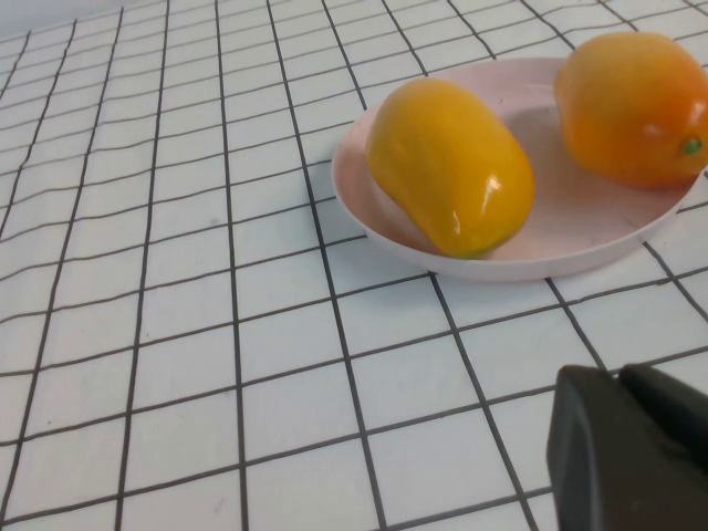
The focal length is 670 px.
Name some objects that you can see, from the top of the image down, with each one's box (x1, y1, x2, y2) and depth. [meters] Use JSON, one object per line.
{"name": "orange fruit", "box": [554, 32, 708, 188], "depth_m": 0.289}
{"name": "pink plate", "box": [333, 59, 690, 281], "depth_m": 0.318}
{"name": "orange fruit", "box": [365, 77, 534, 258], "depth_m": 0.295}

